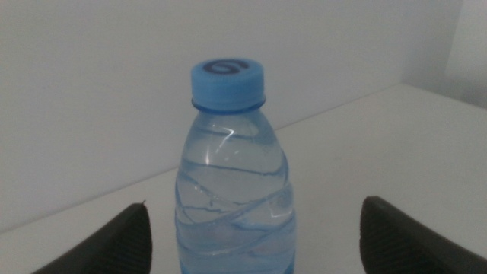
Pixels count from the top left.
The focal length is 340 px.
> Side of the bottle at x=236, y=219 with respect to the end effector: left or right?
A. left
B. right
A
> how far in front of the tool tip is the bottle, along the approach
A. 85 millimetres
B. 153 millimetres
B
